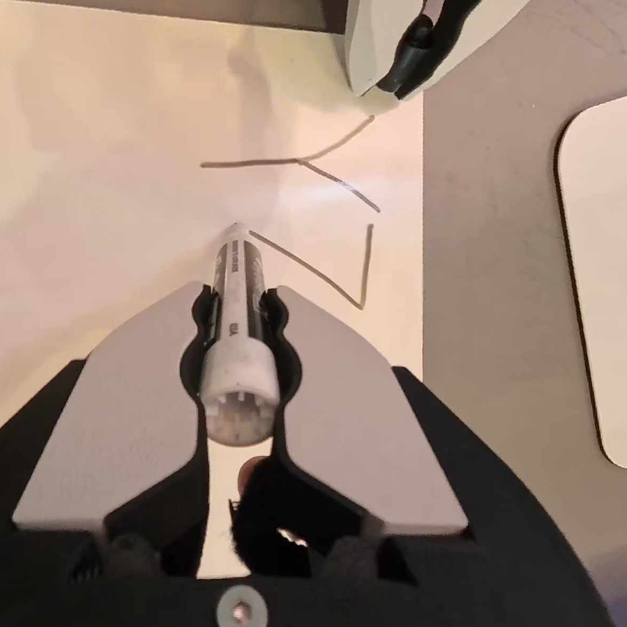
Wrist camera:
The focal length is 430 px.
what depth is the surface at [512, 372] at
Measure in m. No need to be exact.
0.27m
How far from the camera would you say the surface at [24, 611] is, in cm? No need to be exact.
4cm
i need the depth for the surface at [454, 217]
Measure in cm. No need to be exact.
24cm
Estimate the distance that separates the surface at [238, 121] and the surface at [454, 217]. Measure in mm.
124mm
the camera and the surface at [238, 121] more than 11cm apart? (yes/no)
yes
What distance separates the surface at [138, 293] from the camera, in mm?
173mm
